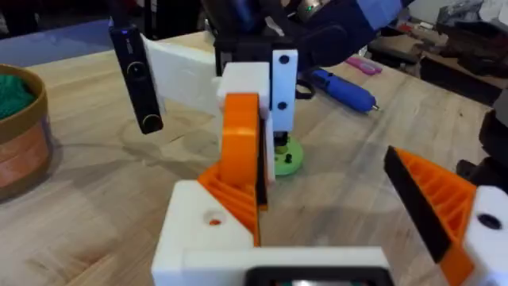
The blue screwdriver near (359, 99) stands 40 mm high.
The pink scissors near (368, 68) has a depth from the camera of 829 mm.
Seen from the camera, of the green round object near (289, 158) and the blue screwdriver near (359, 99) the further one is the blue screwdriver.
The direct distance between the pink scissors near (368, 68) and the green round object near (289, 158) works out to 554 mm.
